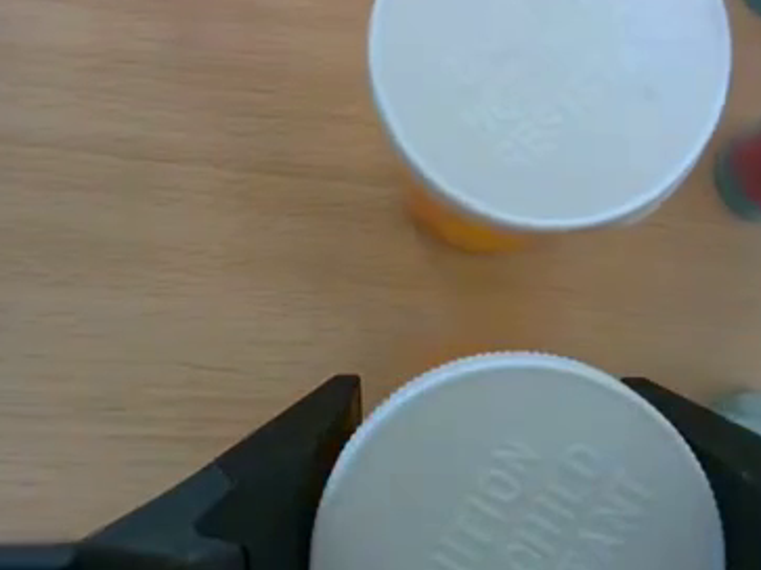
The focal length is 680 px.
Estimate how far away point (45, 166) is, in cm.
14.8
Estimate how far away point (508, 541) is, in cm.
8.0
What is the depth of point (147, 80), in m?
0.150
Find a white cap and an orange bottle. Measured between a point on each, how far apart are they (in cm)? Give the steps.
White cap: pixel (518, 533), depth ≈ 8.0 cm
Orange bottle: pixel (550, 61), depth ≈ 8.4 cm
Difference in the image plane ≈ 5.7 cm
Depth difference = 8.4 − 8.0 = 0.4 cm
Total distance = √(difference in the image plane² + depth difference²) = √(5.7² + 0.4²) = 5.7 cm
